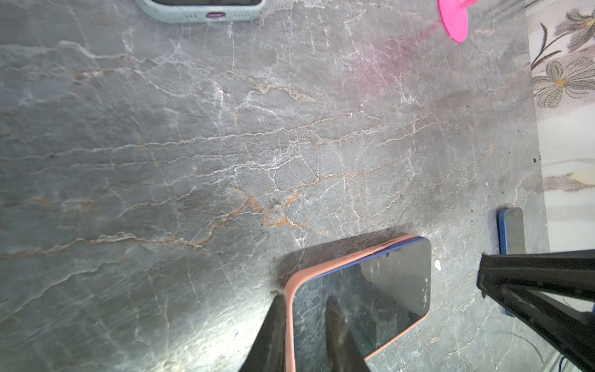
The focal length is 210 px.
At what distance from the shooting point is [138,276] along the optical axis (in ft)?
0.350

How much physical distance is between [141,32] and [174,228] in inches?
3.81

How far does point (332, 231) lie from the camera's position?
0.162m

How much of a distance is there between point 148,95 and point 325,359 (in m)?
0.179

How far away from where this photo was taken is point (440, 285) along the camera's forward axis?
0.224m

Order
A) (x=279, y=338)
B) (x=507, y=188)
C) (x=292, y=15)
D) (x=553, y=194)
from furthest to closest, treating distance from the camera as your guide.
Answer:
(x=553, y=194), (x=507, y=188), (x=292, y=15), (x=279, y=338)

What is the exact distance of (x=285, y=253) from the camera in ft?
0.469

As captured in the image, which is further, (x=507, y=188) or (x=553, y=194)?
(x=553, y=194)

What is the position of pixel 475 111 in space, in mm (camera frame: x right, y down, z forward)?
(256, -101, 291)

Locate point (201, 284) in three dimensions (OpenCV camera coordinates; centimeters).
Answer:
(-5.2, 5.0, 11.9)

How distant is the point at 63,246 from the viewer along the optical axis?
96 mm

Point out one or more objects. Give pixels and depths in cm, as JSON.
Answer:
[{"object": "salmon phone case", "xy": [357, 255], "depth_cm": 15.8}]

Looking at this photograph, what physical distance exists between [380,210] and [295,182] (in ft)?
0.291

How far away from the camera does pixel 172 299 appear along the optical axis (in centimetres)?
11.2

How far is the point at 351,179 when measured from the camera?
0.174 m

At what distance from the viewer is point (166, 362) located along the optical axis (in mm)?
110

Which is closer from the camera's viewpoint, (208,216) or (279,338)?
(279,338)

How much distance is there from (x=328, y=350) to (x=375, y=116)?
176mm
